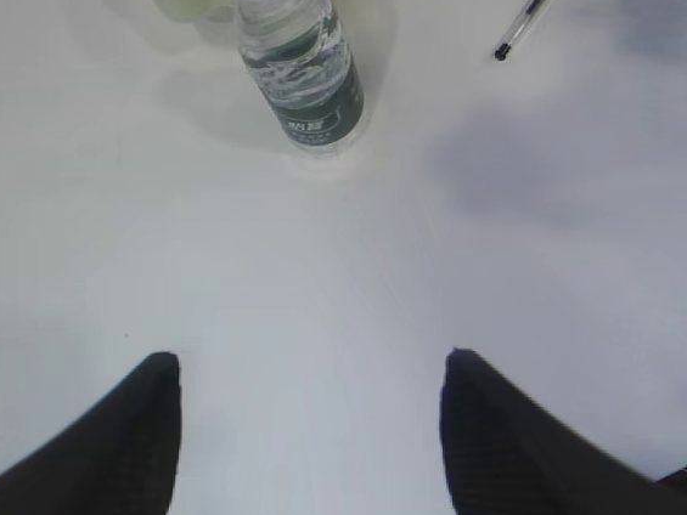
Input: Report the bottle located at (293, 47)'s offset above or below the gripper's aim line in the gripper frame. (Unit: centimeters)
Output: 5.4 centimetres up.
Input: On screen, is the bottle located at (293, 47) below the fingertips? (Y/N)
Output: N.
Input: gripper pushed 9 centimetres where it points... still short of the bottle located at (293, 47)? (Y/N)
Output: Y.
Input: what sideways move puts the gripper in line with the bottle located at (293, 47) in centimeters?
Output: 0.6 centimetres left.
